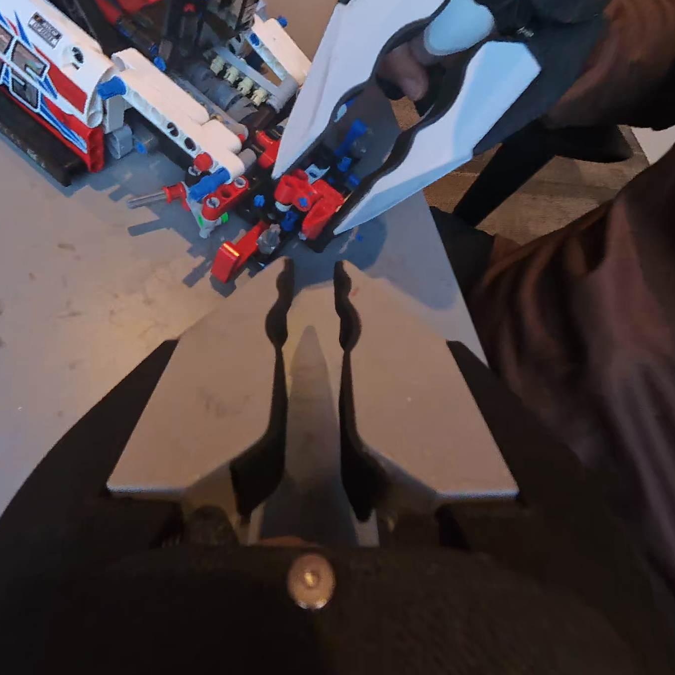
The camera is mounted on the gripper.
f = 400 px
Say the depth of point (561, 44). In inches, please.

approximately 5.9 inches

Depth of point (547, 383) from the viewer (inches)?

approximately 9.9 inches

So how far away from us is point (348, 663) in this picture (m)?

approximately 0.047 meters

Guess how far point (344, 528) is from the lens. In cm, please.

approximately 16.3 centimeters

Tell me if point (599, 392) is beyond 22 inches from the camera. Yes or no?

no

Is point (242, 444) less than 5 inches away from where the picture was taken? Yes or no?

yes

